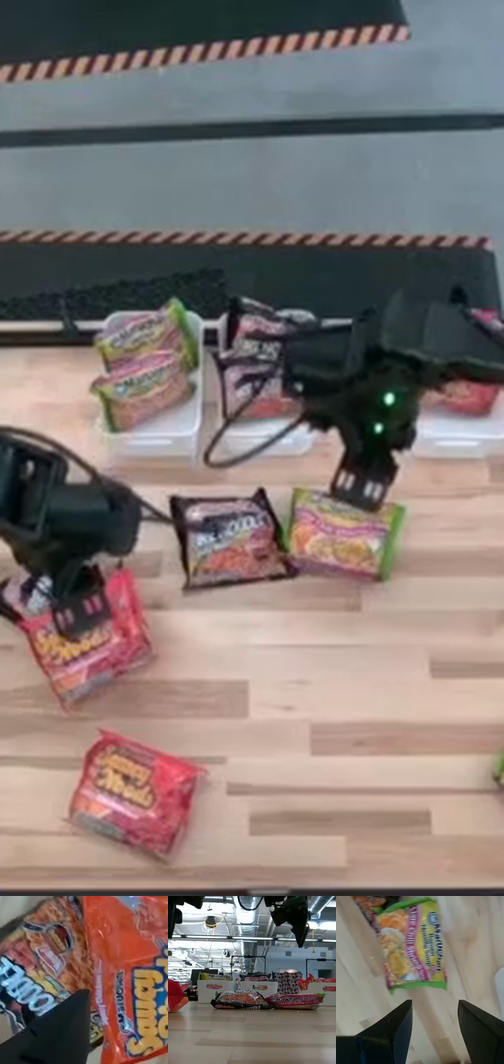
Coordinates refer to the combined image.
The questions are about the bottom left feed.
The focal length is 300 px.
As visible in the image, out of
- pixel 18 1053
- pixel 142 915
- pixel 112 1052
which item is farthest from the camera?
pixel 112 1052

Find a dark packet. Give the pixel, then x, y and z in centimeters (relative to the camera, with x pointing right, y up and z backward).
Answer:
[25, 977], at (-4.1, 0.2, -22.3)

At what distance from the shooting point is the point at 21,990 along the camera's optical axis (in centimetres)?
22.5

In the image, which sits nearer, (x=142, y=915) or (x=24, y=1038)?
(x=24, y=1038)

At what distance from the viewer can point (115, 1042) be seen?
8.97 inches

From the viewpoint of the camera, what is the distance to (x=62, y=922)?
224 mm

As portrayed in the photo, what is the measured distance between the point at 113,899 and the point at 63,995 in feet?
0.27

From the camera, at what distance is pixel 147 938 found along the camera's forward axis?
0.695 feet

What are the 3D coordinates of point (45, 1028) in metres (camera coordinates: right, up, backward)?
(-0.009, -0.012, -0.077)

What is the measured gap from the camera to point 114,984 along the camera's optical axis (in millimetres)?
218

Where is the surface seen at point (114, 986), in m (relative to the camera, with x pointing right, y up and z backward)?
(0.022, -0.004, -0.219)

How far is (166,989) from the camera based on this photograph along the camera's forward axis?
0.740ft

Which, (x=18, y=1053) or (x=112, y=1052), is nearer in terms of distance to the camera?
(x=18, y=1053)

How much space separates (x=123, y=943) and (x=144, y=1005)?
0.167 feet

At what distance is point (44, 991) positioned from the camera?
23.2 cm

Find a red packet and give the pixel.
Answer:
(155, 971)

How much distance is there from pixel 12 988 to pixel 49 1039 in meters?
0.16

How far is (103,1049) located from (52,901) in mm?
118

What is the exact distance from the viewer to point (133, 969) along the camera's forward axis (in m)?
0.22
